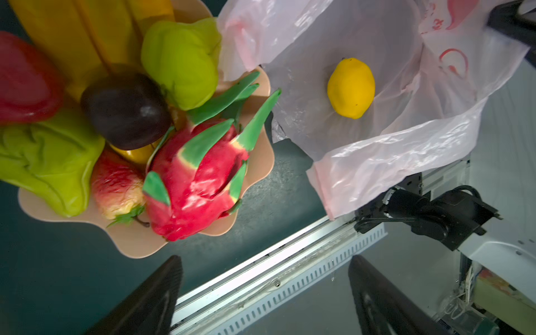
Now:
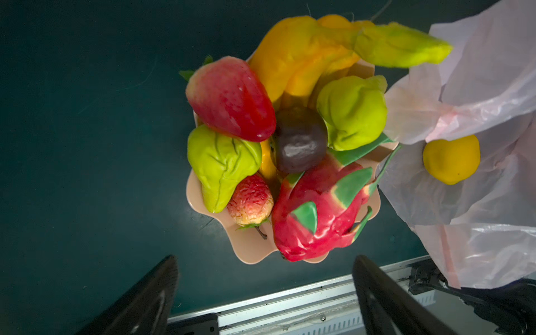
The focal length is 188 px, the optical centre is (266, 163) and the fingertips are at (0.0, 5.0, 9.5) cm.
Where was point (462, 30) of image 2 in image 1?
out of view
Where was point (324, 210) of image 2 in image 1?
[179, 177]
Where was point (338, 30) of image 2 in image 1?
out of view
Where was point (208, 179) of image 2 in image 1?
[19, 180]
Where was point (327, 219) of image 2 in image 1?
[186, 186]
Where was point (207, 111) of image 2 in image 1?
out of view
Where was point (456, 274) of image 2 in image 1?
[329, 207]
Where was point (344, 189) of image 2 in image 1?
[193, 149]
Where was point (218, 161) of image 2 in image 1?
[7, 156]
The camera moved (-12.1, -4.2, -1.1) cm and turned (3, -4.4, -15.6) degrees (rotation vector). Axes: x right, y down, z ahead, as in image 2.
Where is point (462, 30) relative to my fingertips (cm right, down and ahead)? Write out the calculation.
Same point in image 1: out of view, so can't triangulate
Estimated depth ≈ 15.8 cm
Right of the camera ≈ 16.7 cm
Down from the camera ≈ -10.6 cm
Offset = (right, down, depth) - fingertips = (16.7, -10.6, 15.8) - (0.0, 5.0, 9.5) = (16.7, -15.6, 6.3) cm
Between the fingers? no
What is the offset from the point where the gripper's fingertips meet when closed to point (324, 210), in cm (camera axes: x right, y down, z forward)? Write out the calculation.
Same point in image 1: (179, 177)
Lens distortion: small
Corrected for the turn = (179, 177) rotated by (-3, 4.4, 15.6) degrees = (194, 165)
Parallax in x = 194 - 324 = -130 px
Pixels from centre = 194 - 266 = -72 px
Depth = (focal length · move right - pixels from centre · move ahead) / parallax = (188 · (-12.1) - (-72) · (-1.1)) / (-130) = (-2274.8 - 79.2) / (-130) = -2354 / (-130) = 18.1 cm
Right of the camera ≈ 5.6 cm
Down from the camera ≈ 4.2 cm
Offset = (right, down, depth) - fingertips = (5.6, 4.2, 18.1) - (0.0, 5.0, 9.5) = (5.6, -0.8, 8.6) cm
Between the fingers? no
